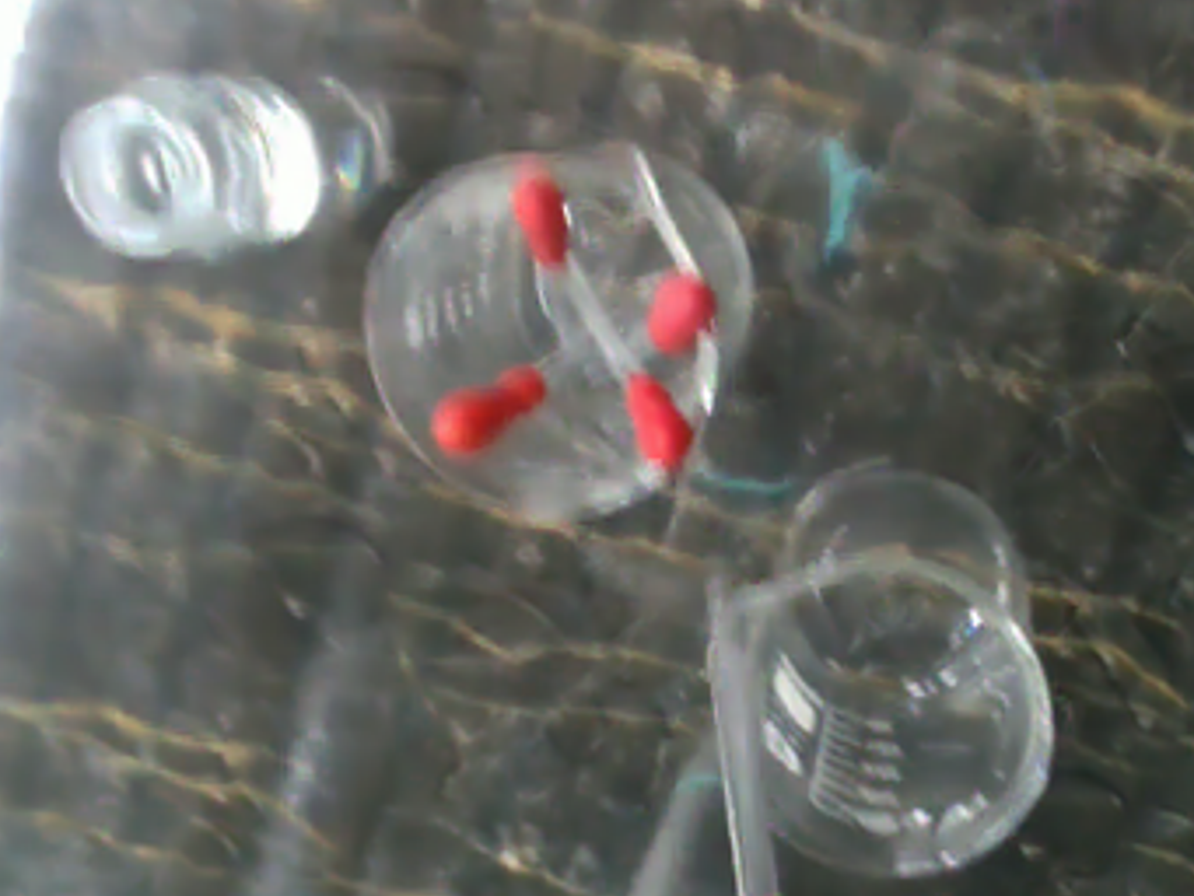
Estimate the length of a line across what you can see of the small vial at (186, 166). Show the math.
True size ~ 9.3 cm
Edge pixels: (61, 166), (383, 166)
Size in pixels = 383 - 61 = 322 px
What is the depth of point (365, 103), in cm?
47.0
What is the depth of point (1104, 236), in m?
0.460
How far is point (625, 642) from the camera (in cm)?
51.4
